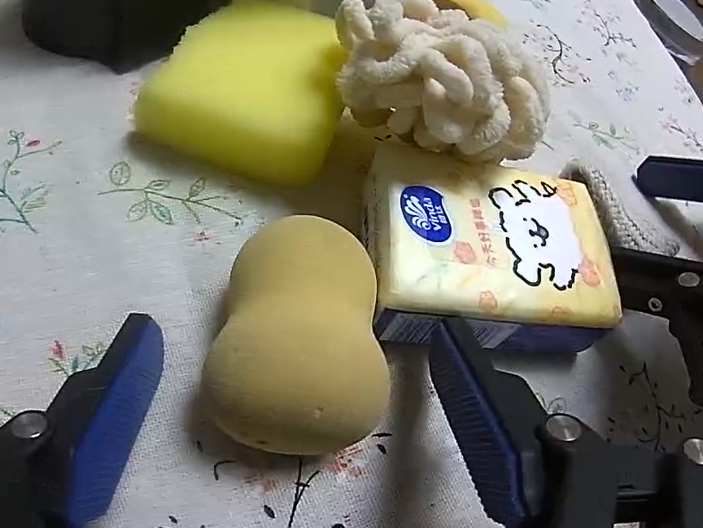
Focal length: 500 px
1. If this photo were rotated 90 degrees counterclockwise, would the cream loofah ball be above or below the tan peanut-shaped sponge at pixel (x=299, y=337)?
above
2. Would the tan peanut-shaped sponge at pixel (x=299, y=337) need a longer hook than the yellow block sponge at pixel (x=242, y=109) to pull it in to the camera?
no
3. To shift a digital zoom from framing the yellow block sponge at pixel (x=242, y=109) to framing the cream loofah ball, which horizontal direction must the view pan in the image, right or left?
right
4. With only the camera's flash lighting them and equally reflective surfaces, which should I tell someone will look brighter, the yellow block sponge at pixel (x=242, y=109) or the tan peanut-shaped sponge at pixel (x=299, y=337)?
the tan peanut-shaped sponge
5. If the yellow block sponge at pixel (x=242, y=109) were knocked directly away from the yellow tissue pack, would it slide toward the right or left edge of the picture?
left
